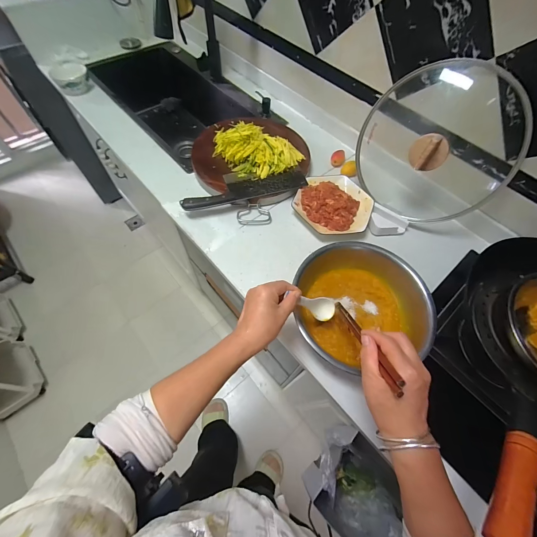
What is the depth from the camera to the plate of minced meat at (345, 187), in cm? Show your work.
Edge pixels: (292, 205), (373, 205)
True span across the line of sight ≈ 20.9 cm
Span in pixels = 373 - 292 = 81 px
Focal length ≈ 260 px
Depth = focal length * true span / span in pixels = 260 * 20.9 / 81 = 67.1 cm
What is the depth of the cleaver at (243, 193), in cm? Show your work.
Edge pixels: (179, 204), (306, 178)
True span across the line of sight ≈ 33.2 cm
Span in pixels = sqrt((306 - 179)^2 + (204 - 178)^2) = 130 px
Depth = focal length * true span / span in pixels = 260 * 33.2 / 130 = 66.4 cm
